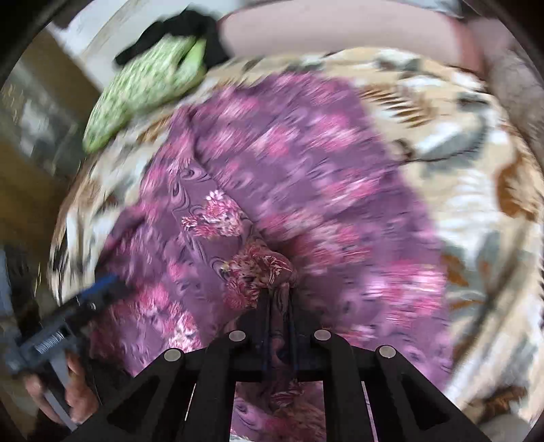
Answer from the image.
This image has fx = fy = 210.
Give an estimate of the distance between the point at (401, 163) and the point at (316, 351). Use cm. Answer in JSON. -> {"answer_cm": 22.0}
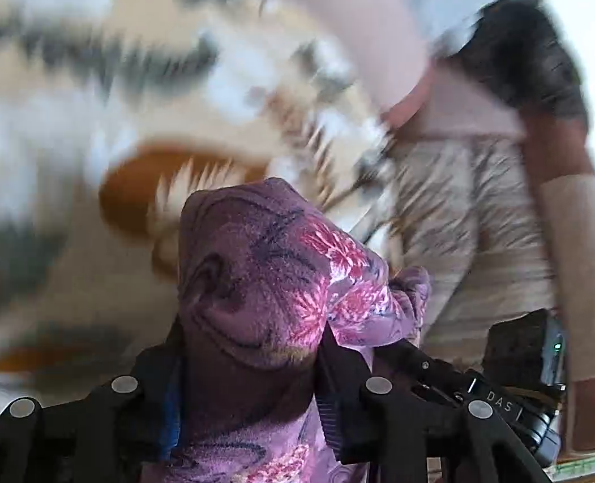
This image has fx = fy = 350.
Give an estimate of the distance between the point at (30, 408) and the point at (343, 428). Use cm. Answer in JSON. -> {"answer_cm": 7.3}
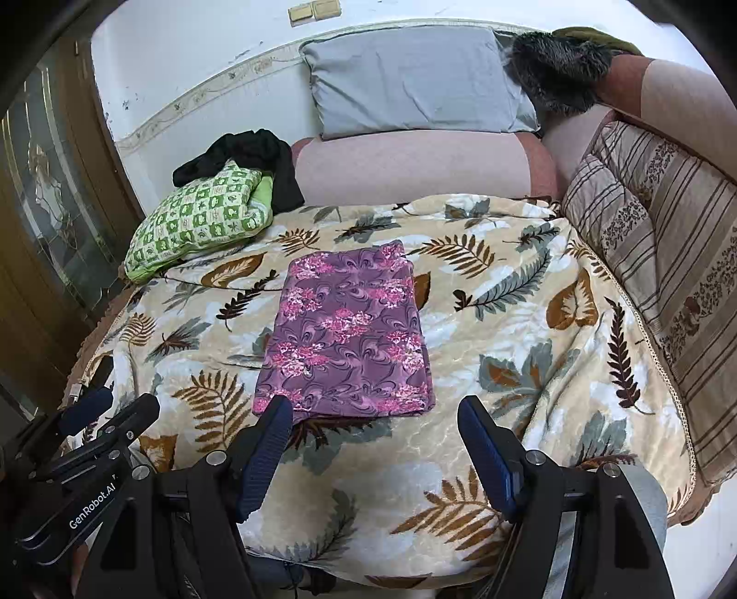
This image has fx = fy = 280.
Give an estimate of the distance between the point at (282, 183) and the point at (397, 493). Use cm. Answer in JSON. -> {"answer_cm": 75.5}
